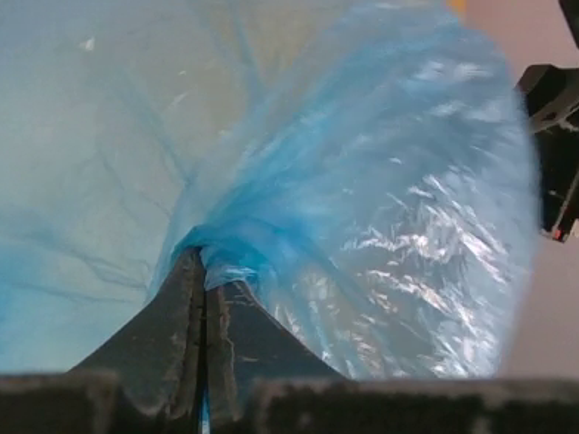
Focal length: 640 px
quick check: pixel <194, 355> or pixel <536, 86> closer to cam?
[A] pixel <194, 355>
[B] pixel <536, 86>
A
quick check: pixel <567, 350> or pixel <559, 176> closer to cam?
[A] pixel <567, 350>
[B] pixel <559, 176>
B
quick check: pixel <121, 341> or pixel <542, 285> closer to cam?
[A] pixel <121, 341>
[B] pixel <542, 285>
A
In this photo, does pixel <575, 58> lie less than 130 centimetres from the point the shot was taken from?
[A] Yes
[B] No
A
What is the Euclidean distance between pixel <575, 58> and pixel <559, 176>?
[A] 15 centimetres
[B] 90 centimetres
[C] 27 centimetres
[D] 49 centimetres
D
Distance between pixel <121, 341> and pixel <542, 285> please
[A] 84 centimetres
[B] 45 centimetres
A
